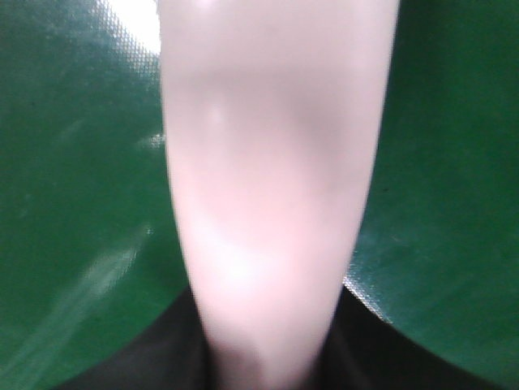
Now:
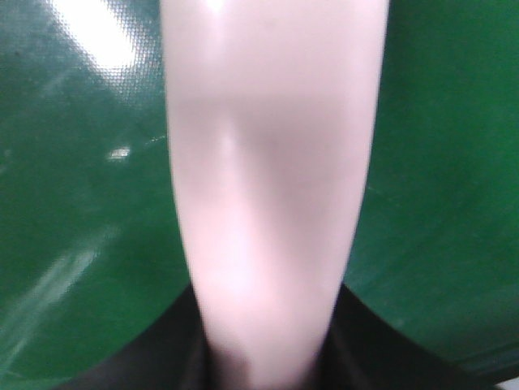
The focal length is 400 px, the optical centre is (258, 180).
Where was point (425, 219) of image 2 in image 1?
[460, 269]
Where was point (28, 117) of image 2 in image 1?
[49, 160]
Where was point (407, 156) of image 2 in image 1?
[441, 204]
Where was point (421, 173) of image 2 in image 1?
[456, 222]
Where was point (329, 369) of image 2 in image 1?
on the gripper
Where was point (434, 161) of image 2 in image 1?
[471, 209]
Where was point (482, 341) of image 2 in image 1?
out of view
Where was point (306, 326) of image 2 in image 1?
moved
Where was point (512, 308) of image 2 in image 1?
out of view
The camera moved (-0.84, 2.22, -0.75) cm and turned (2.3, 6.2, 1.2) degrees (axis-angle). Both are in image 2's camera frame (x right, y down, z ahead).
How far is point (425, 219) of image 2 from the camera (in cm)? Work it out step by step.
Match in image 1: (460, 269)
Lens distortion: small
With the camera's turn undone = (460, 269) rotated by (-2.3, -6.2, -1.2) degrees = (412, 278)
Disparity in y = 278 - 219 = 59 px
Pixels from centre = 278 - 180 = 98 px
Depth = (focal length · move down - pixels from centre · move ahead) / disparity = (400 · 2.22 - 98 · (-0.75)) / 59 = (888 - (-73.5)) / 59 = 961.5 / 59 = 16.3 cm
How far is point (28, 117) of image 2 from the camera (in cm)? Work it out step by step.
Match in image 1: (49, 160)
Lens distortion: small
With the camera's turn undone = (49, 160) rotated by (-2.3, -6.2, -1.2) degrees = (-10, 180)
Disparity in y = 180 - 117 = 63 px
Pixels from centre = 180 - 180 = 0 px
Depth = (focal length · move down - pixels from centre · move ahead) / disparity = (400 · 2.22 - 0 · (-0.75)) / 63 = (888 - 0) / 63 = 888 / 63 = 14.1 cm
